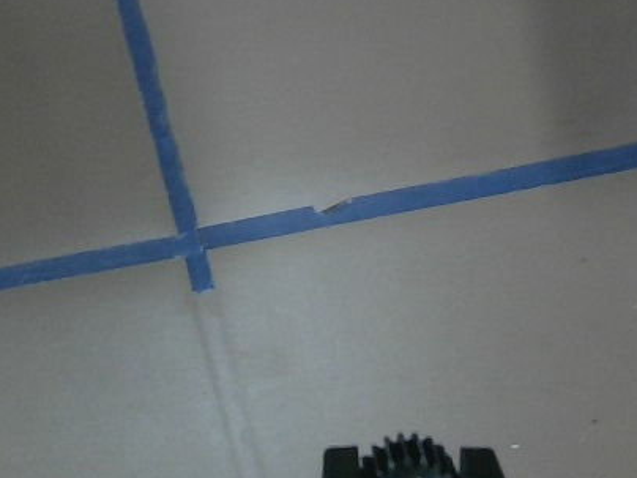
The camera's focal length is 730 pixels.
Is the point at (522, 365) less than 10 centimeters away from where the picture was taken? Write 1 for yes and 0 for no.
0
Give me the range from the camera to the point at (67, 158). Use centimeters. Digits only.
31.4
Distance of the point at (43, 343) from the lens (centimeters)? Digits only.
33.5
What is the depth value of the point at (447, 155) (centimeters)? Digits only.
29.2
